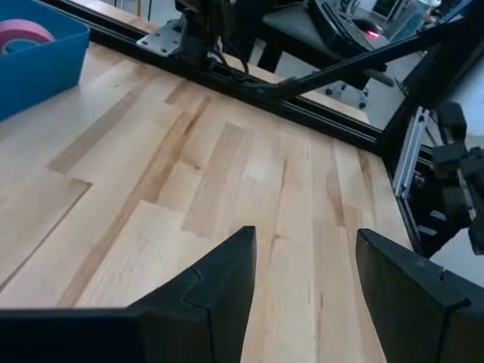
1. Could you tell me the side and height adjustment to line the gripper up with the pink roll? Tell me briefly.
Move 10.8 inches to the left and 3.4 inches up.
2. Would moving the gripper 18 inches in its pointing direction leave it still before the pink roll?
nope
